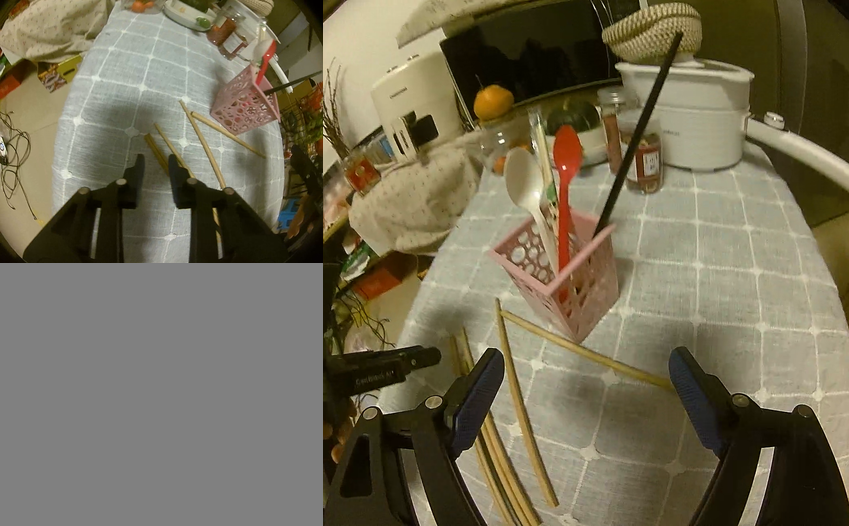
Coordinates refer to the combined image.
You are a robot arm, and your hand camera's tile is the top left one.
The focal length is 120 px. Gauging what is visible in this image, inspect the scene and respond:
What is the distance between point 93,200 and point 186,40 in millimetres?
336

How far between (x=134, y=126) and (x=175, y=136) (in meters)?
0.06

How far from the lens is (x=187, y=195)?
0.07 m

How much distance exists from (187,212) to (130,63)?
0.783ft

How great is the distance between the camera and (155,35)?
0.22m

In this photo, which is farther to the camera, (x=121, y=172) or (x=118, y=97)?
(x=118, y=97)

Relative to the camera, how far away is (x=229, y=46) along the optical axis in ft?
0.79

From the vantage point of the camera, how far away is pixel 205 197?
0.203 feet

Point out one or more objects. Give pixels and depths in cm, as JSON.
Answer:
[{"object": "pink utensil basket", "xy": [245, 109], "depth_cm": 13.9}, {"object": "grey tablecloth", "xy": [125, 81], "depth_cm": 16.9}]

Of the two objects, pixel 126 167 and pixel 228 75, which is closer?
pixel 126 167

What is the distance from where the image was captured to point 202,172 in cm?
15.9

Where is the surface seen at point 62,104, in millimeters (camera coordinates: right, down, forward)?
(-406, -98, 416)

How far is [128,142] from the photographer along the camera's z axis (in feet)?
0.48

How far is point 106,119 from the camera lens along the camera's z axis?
0.15 metres

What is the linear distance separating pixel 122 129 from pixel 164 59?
0.15 metres

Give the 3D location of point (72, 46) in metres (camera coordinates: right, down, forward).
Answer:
(-0.319, -0.307, 0.317)

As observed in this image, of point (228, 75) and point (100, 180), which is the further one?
point (228, 75)

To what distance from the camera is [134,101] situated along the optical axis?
164mm
